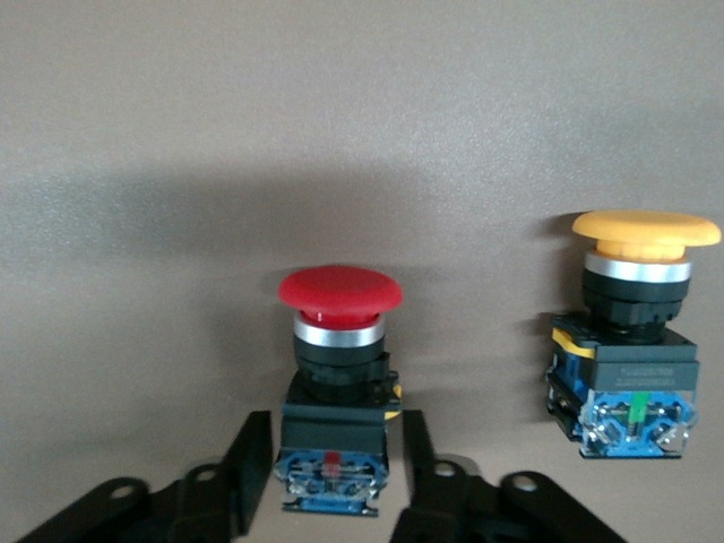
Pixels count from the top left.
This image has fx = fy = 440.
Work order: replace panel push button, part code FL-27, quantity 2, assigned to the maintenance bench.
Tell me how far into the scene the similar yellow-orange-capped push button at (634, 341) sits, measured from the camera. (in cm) Roughly 13.4 cm.
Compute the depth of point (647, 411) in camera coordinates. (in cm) Roughly 13.6 cm.
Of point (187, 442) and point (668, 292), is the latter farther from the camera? No.
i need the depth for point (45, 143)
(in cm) Roughly 14.5 cm.
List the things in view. A red push button, a yellow-orange push button, two black gripper fingers and a plain greyish surface.
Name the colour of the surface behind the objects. Greyish beige
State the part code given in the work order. FL-27
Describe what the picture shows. Two mushroom-head push buttons, one red and one yellow-orange, lie on a plain greyish surface, with the red one between two black gripper fingers.
